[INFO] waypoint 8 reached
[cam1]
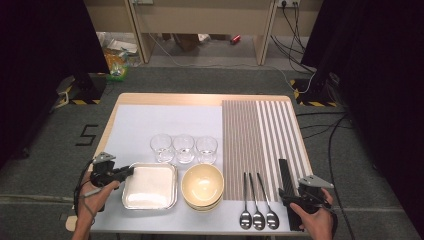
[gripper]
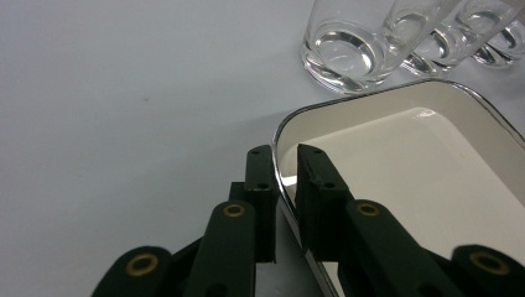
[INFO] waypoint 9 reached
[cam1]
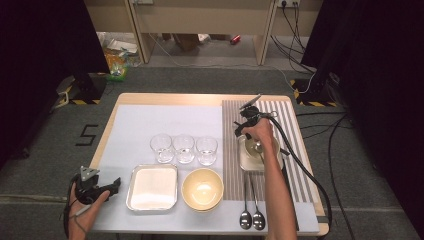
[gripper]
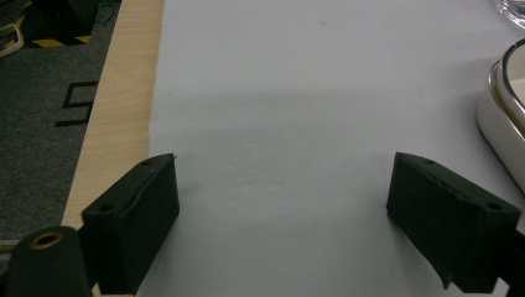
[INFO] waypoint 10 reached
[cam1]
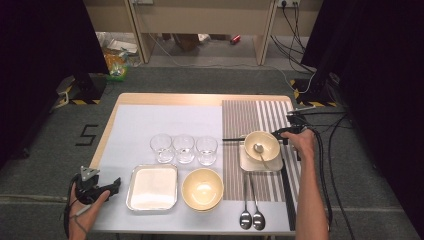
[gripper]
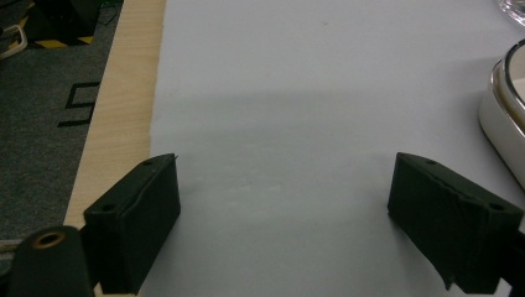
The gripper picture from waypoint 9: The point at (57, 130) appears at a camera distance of 89.8 cm.
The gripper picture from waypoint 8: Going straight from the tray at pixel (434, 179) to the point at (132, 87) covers 18.8 cm.
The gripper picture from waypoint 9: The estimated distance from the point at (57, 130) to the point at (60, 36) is 48.5 cm.
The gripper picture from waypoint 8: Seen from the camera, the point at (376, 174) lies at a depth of 15.5 cm.
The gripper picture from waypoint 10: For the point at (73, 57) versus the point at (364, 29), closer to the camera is the point at (364, 29).
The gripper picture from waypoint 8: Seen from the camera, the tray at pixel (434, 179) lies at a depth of 16.2 cm.
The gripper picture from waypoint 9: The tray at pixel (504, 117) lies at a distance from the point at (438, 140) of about 2.3 cm.
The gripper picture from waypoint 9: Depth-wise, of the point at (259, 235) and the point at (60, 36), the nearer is the point at (259, 235).
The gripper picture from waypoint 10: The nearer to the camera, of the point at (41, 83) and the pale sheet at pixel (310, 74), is the pale sheet at pixel (310, 74).
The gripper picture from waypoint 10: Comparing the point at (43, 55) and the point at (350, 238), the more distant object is the point at (43, 55).
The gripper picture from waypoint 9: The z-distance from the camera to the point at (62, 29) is 111.0 cm.
